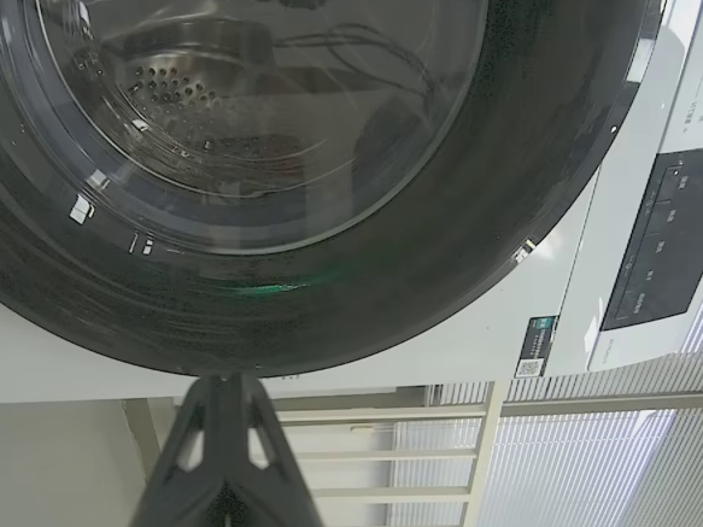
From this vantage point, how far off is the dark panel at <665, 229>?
Around 493 millimetres

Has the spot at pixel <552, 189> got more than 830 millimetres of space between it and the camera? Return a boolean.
False

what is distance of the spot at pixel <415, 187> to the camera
Around 415 millimetres

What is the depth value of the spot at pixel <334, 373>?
Around 513 millimetres

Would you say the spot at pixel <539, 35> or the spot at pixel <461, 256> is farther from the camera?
The spot at pixel <461, 256>

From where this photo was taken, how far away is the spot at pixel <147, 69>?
Around 412 millimetres

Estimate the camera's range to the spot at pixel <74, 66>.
Around 400 millimetres

